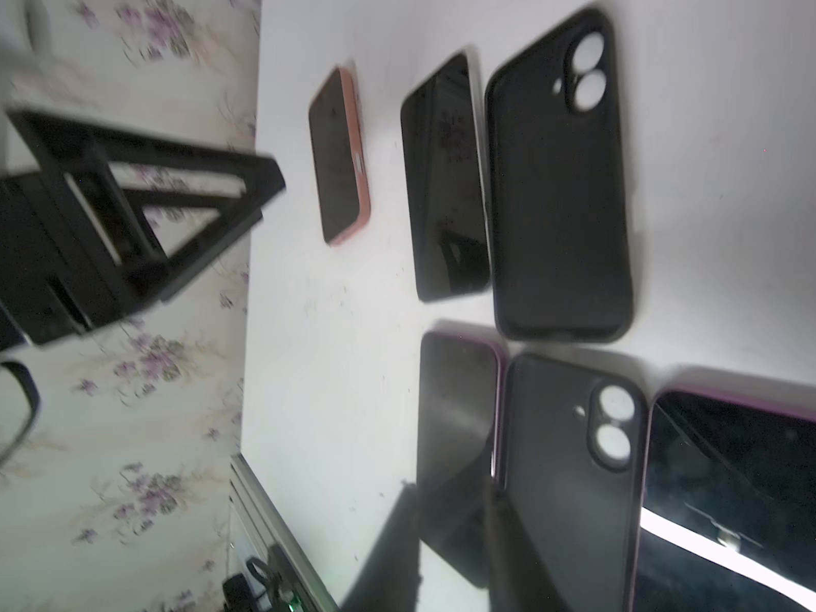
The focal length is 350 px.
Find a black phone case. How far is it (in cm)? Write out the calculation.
Pixel: (562, 278)
Opposite edges: (545, 35), (566, 339)
Size in the image = sqrt((566 - 545)**2 + (339 - 35)**2) = 305 px
True size ~ 15.4 cm
Distance = focal length * true size / size in the image = 350 * 15.4 / 305 = 17.7 cm
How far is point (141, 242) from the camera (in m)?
0.128
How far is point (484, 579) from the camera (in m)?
0.214
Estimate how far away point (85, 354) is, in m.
0.477
